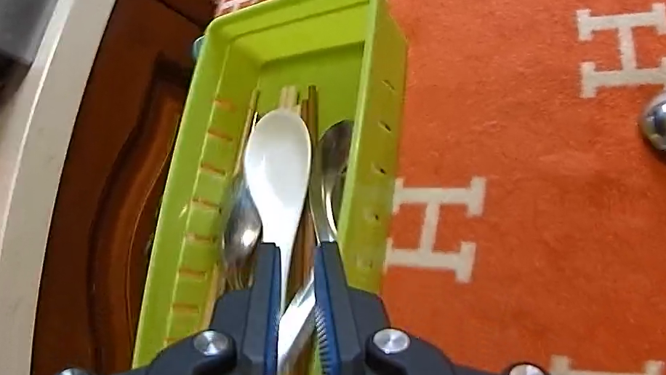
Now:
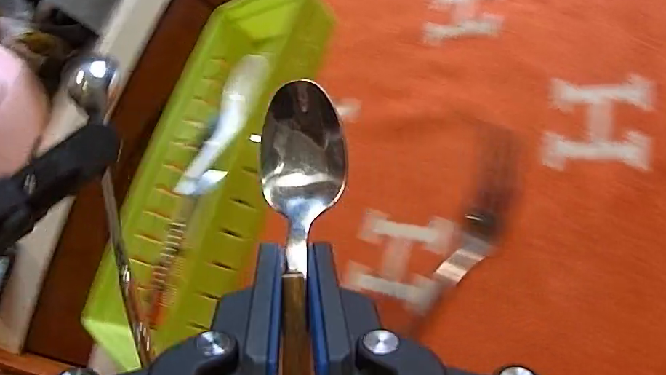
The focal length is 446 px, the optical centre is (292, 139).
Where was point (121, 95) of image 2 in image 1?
[70, 146]
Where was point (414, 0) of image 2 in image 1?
[535, 17]
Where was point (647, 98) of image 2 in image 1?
out of view
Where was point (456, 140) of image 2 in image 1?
[655, 249]
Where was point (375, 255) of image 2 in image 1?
out of view
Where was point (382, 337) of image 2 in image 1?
on the gripper
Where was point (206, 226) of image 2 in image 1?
out of view
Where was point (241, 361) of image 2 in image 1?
on the gripper
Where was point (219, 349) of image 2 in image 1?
on the gripper
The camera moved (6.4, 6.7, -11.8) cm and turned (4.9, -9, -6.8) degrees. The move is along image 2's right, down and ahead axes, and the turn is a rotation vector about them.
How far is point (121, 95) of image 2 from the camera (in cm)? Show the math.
Same point in image 1: (70, 146)
Lens distortion: too large to triangulate
Depth by eye ≈ 47.7 cm
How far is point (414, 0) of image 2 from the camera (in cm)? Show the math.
Same point in image 1: (535, 17)
Lens distortion: too large to triangulate
Depth by eye ≈ 28.3 cm
